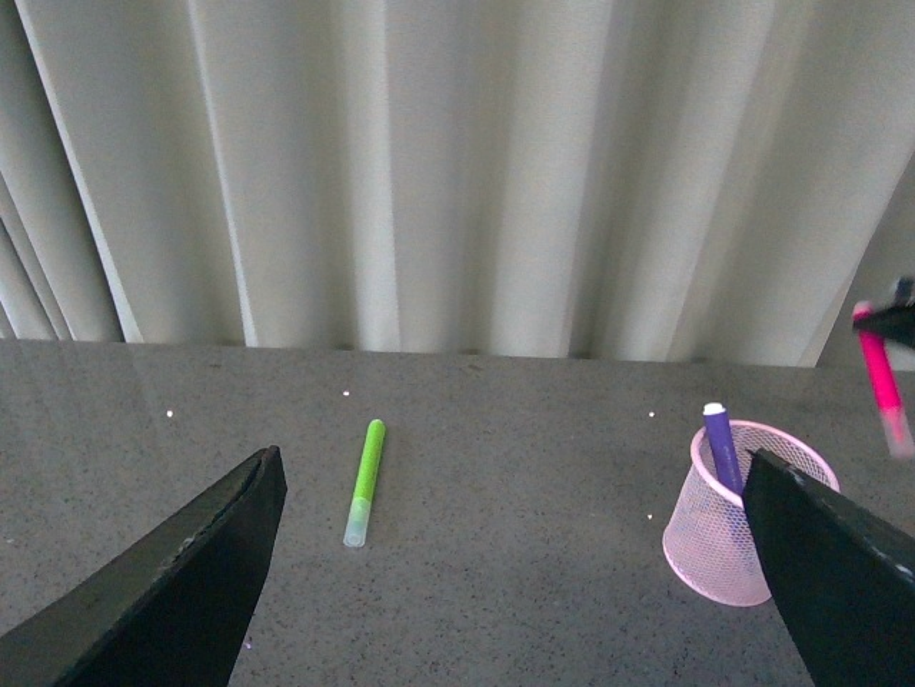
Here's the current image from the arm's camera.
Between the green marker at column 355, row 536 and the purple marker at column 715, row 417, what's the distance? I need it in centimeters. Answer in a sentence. Going straight from the green marker at column 355, row 536 to the purple marker at column 715, row 417 covers 27.2 centimetres.
